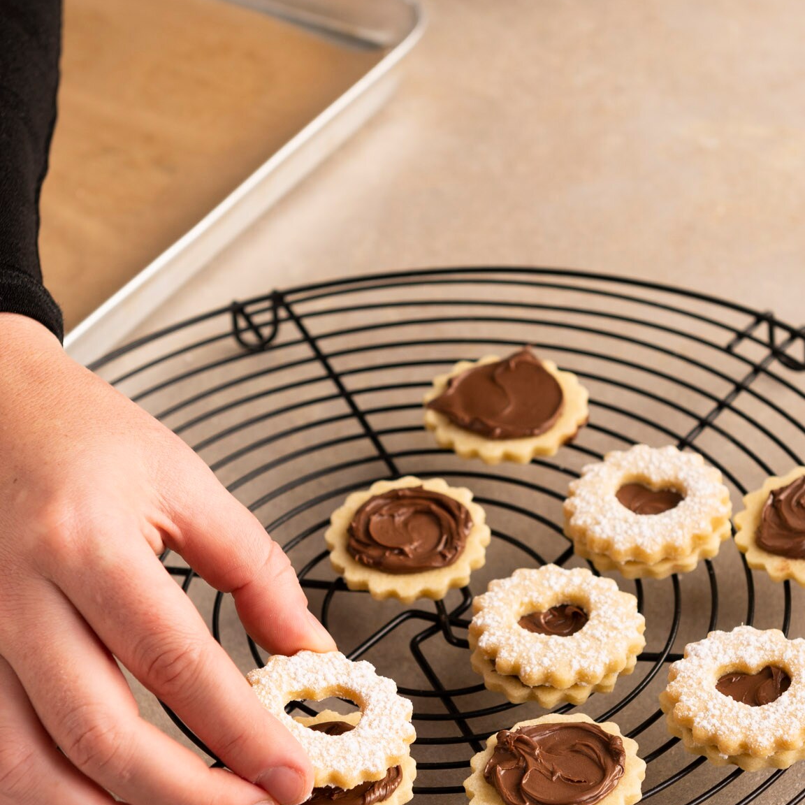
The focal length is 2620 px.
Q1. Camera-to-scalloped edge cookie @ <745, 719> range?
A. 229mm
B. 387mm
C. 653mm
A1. C

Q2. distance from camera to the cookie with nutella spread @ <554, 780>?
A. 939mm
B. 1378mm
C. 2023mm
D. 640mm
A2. D

